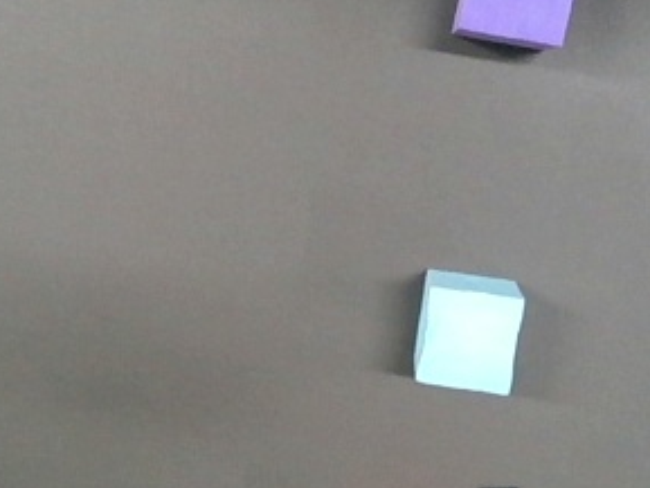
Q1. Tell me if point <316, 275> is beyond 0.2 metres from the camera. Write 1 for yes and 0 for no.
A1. 1

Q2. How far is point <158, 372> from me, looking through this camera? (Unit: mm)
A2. 631 millimetres

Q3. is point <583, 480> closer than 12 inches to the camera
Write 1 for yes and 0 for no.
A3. 0

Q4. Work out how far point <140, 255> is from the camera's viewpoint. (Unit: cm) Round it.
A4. 62 centimetres

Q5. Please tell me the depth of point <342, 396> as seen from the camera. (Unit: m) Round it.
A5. 0.62 metres

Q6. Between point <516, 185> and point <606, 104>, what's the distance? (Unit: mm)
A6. 77 millimetres

